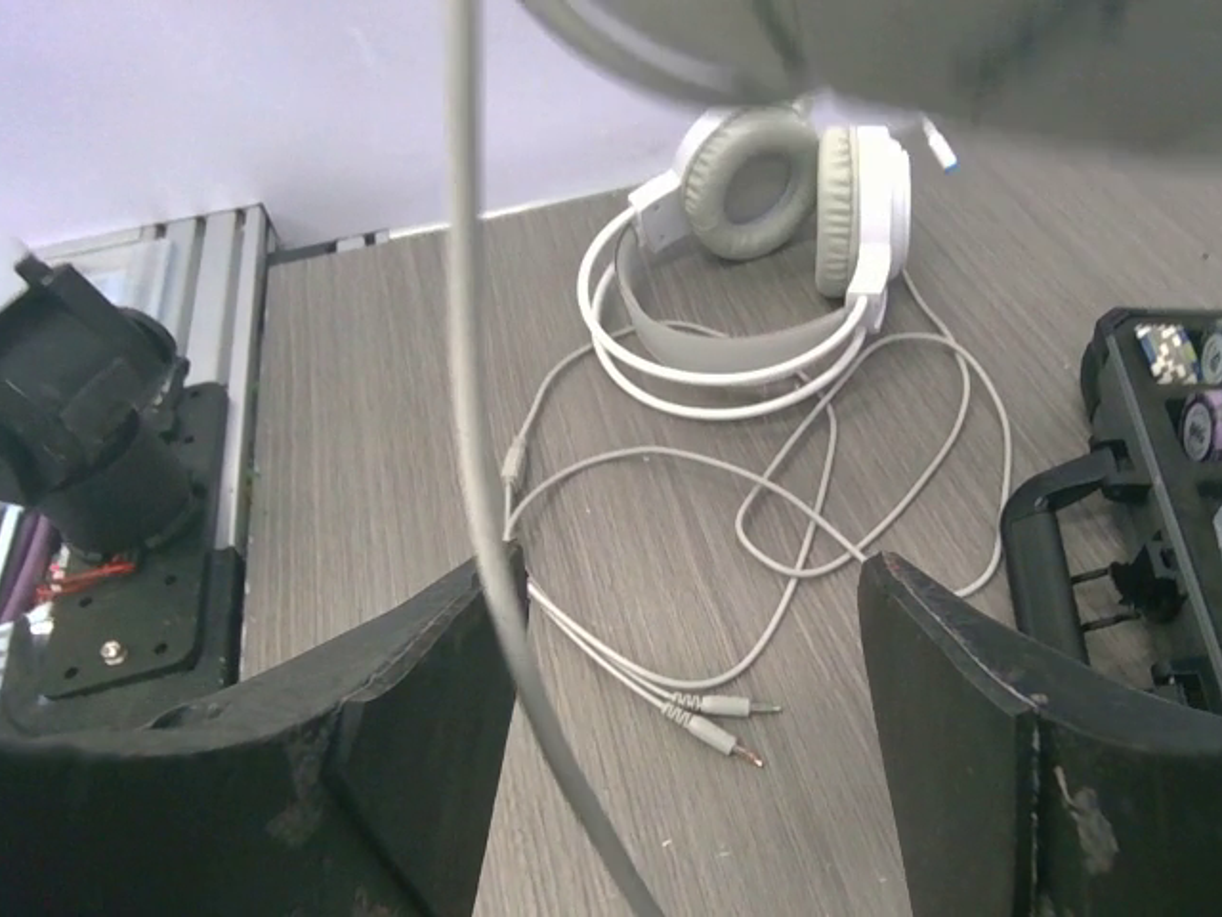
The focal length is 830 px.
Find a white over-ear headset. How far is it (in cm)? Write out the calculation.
Position in the image: (747, 182)
Endpoints: (635, 397), (877, 127)
Size in pixels = sqrt((877 - 635)^2 + (397 - 127)^2) = 363 px
Real size: about 21.5 cm
Distance from the camera = focal length * real size / size in pixels = 830 * 21.5 / 363 = 49.2 cm
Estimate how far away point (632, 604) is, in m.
0.402
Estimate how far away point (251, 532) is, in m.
0.443
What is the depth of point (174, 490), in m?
0.422
